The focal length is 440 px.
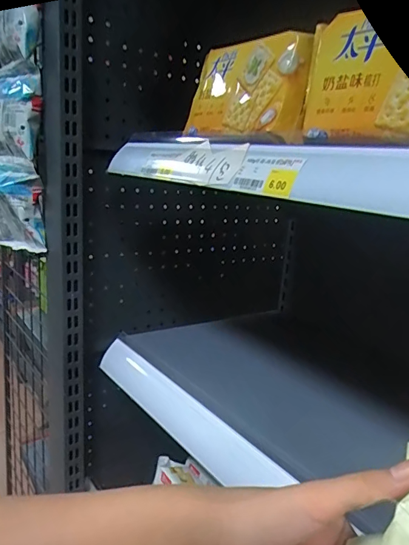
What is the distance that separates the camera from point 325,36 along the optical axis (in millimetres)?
318

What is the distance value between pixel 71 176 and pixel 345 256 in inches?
16.32

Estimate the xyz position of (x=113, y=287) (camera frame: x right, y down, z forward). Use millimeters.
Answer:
(-144, 23, 690)

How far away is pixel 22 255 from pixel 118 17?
1.410ft

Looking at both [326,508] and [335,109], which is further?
[335,109]

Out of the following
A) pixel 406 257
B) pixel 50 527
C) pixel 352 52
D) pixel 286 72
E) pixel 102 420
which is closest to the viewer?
pixel 50 527

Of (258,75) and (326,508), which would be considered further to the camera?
(258,75)

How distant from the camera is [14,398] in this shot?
2.946ft

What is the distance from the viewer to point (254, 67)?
1.225ft

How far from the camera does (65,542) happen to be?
0.22 m

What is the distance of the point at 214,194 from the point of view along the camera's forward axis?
29.74 inches

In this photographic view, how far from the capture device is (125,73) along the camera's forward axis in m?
0.62

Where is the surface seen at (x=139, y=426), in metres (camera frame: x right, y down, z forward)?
(-0.110, 0.261, 0.743)

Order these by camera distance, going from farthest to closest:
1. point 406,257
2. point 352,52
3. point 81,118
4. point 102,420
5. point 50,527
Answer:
point 102,420, point 406,257, point 81,118, point 352,52, point 50,527

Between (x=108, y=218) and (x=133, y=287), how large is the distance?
121 millimetres

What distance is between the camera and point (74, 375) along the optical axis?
60.7 cm

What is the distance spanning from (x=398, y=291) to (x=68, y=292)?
18.33 inches

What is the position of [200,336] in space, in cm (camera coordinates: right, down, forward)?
(-0.6, 9.3, 63.5)

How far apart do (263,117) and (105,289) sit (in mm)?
411

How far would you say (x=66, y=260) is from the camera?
0.57 m

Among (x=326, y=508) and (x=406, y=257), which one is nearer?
(x=326, y=508)

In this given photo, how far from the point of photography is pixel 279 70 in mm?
354

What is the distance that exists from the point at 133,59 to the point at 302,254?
0.39 metres
